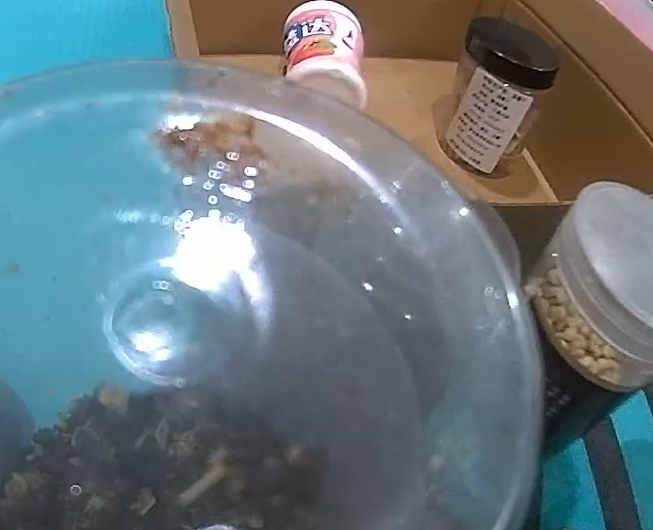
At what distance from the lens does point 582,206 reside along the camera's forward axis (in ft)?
0.502

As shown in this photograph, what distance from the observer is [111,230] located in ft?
0.241

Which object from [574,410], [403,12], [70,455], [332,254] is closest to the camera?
[70,455]

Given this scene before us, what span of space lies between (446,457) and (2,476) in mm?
56

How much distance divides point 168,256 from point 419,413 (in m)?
0.040

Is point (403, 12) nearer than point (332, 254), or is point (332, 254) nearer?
point (332, 254)

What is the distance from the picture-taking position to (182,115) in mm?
85

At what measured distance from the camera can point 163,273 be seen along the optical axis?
0.073 meters

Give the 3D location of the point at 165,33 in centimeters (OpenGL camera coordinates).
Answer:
(-11.3, 17.7, -38.0)

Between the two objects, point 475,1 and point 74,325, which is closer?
point 74,325

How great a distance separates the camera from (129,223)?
7.5cm

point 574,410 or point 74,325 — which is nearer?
point 74,325

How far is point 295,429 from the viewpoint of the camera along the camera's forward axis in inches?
2.63

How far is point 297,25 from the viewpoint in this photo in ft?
1.030

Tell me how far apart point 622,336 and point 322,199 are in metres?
0.106

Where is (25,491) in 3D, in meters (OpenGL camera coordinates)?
(-0.034, -0.028, -0.054)

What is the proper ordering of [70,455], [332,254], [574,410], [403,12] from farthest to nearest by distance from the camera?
[403,12] > [574,410] > [332,254] > [70,455]

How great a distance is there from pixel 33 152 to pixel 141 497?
0.176 feet

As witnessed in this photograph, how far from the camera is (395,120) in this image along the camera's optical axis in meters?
0.351

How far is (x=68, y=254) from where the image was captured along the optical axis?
2.78 inches

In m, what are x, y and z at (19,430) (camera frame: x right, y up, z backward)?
(-0.037, -0.021, -0.058)

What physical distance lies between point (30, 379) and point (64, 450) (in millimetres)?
11

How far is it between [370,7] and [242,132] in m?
0.330
